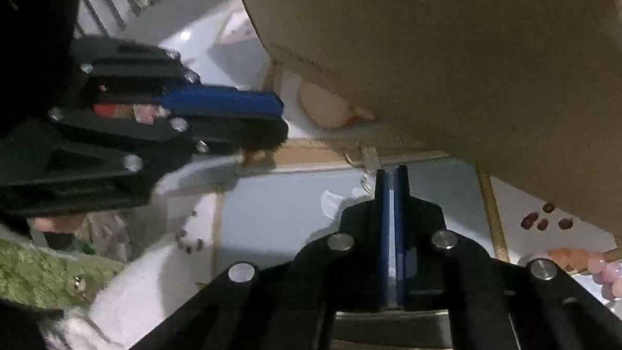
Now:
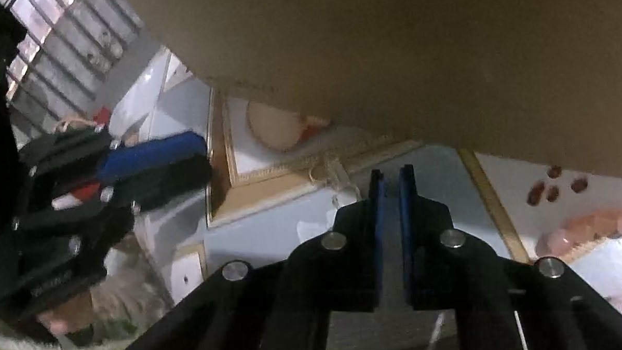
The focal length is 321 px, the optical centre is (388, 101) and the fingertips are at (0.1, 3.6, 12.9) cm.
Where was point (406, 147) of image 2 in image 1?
[435, 155]
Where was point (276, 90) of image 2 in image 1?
[339, 76]
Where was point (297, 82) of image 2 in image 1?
[355, 77]
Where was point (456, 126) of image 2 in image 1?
[479, 151]
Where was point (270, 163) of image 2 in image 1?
[311, 135]
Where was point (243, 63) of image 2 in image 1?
[312, 45]
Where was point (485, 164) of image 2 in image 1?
[495, 186]
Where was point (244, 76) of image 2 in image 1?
[310, 56]
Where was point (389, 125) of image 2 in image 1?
[424, 134]
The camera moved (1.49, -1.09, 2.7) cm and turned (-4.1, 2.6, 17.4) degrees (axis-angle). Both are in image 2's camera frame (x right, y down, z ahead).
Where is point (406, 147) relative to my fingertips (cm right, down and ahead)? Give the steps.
Match in image 1: (435, 155)
Lens distortion: small
Corrected for the turn = (435, 155) rotated by (4.1, -2.6, -17.4) degrees = (430, 118)
Parallax in y = 118 - 147 = -29 px
Pixels from centre = 118 - 101 = 17 px
Depth = (focal length * move down - pixels from centre * move ahead) / parallax = (321 * (-1.09) - 17 * 2.7) / (-29) = (-349.89 - 45.9) / (-29) = -395.79 / (-29) = 13.6 cm
Right of the camera = (x - centre x) * depth / focal length = (406 - 388) * 13.6 / 321 = 0.8 cm
Down from the camera = (y - centre y) * depth / focal length = (147 - 101) * 13.6 / 321 = 1.9 cm
From the fingertips = (right, down, depth) - fingertips = (0.8, 1.9, 13.6) - (0.1, 3.6, 12.9) = (0.7, -1.7, 0.7) cm
If I closed now, would that point be between the fingertips? maybe
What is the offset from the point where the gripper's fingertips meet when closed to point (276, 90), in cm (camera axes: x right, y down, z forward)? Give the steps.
Match in image 1: (339, 76)
Lens distortion: too large to triangulate
Depth by eye: about 15.0 cm
Right of the camera: about -5.5 cm
Down from the camera: about -0.5 cm
From the fingertips = (right, down, depth) - fingertips = (-5.5, -0.5, 15.0) - (0.1, 3.6, 12.9) = (-5.6, -4.1, 2.1) cm
If I closed now, would that point be between the fingertips? no
